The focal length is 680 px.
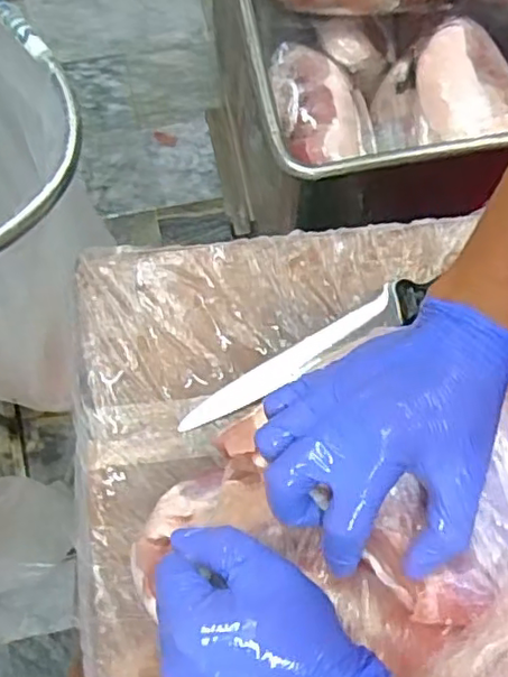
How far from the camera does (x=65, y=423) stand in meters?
1.275

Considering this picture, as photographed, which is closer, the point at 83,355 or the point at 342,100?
the point at 83,355

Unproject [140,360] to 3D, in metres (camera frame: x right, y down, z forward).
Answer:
(-0.093, 0.020, 0.559)

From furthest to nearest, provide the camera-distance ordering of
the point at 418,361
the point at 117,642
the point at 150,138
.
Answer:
the point at 150,138
the point at 117,642
the point at 418,361

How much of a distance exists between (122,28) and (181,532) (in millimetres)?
1502

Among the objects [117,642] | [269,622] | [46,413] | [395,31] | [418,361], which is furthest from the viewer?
[46,413]

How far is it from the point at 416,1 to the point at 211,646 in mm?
968

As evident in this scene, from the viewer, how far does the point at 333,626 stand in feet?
1.046

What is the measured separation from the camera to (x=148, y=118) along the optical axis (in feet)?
5.078

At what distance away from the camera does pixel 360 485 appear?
329mm

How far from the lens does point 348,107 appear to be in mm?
914

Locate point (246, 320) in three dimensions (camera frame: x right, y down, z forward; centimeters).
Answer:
(-0.7, -1.4, 58.0)

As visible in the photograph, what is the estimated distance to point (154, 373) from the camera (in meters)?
0.556

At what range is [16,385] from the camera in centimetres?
110.6

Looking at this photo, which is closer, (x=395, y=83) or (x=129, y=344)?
(x=129, y=344)

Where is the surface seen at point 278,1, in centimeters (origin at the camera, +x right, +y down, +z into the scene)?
(3.5, -46.6, 100.5)

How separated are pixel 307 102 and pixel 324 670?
75.9 cm

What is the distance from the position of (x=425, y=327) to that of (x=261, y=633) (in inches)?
7.19

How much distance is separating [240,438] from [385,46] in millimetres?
838

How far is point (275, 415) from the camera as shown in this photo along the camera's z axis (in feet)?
1.233

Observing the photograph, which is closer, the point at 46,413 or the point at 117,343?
the point at 117,343

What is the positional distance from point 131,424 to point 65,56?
127.1 centimetres

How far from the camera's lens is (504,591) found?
34.5 centimetres
